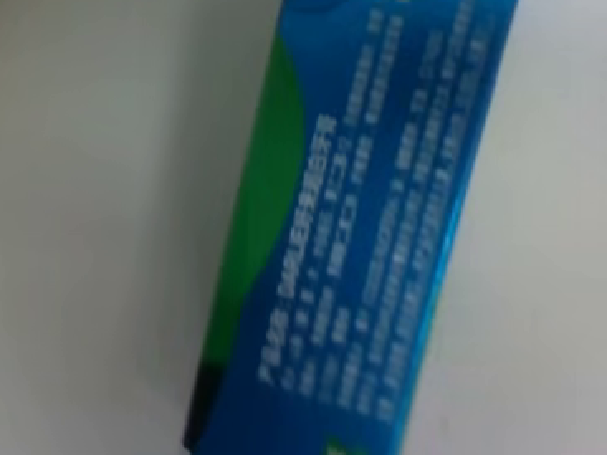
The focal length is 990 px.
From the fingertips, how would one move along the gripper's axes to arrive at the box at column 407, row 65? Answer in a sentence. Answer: The fingertips will meet the box at column 407, row 65 after a gripper-frame move of 26mm to the right, 10mm up and 66mm forward.
